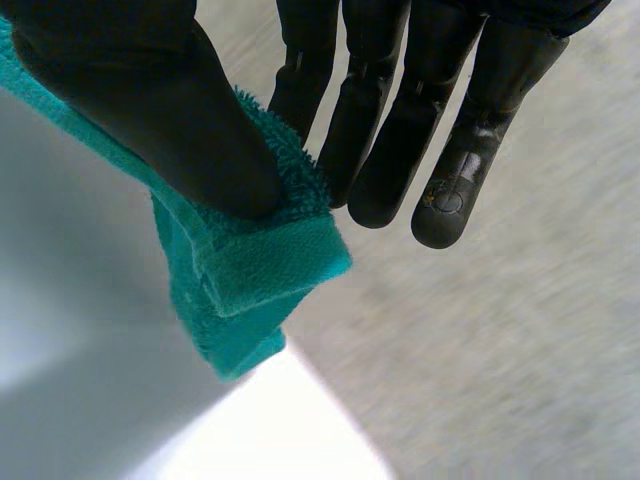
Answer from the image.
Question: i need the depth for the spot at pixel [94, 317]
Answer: 35.7 cm

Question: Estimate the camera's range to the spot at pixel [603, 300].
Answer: 51.2 cm

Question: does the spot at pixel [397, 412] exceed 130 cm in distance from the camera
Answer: nope

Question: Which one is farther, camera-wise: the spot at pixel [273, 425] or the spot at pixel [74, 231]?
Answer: the spot at pixel [273, 425]

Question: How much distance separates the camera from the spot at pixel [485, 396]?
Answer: 56.0 cm

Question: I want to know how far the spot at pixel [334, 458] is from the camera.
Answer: 50.6 cm

